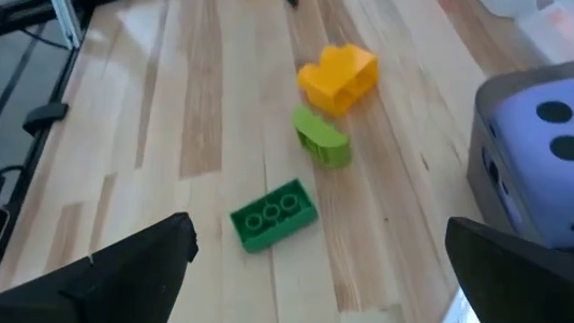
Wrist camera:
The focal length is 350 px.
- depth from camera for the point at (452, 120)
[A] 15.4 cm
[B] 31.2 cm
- [B]
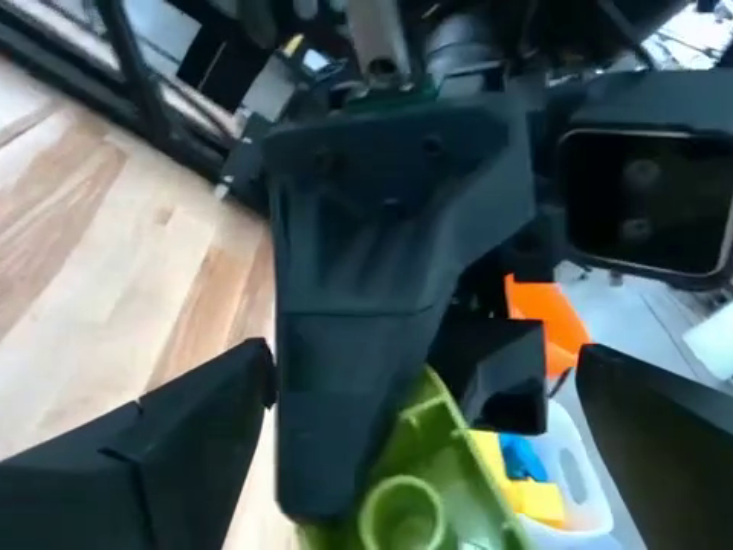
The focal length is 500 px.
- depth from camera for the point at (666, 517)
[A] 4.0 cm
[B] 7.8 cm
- [B]
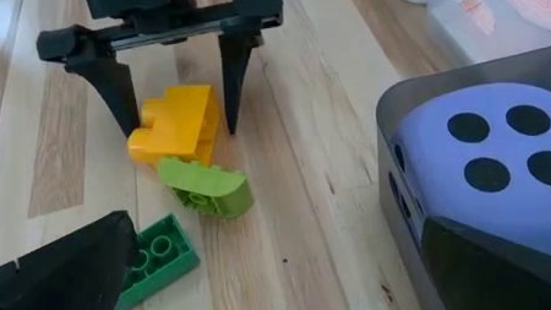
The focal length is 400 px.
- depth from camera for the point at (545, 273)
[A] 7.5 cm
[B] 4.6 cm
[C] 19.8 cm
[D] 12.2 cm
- [A]
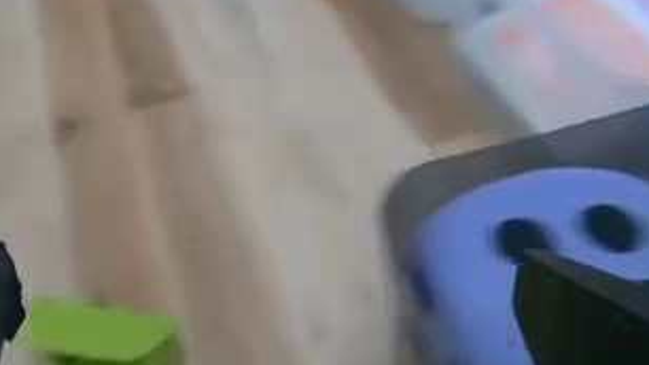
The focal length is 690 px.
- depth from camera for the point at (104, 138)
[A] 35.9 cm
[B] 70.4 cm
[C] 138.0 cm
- [A]
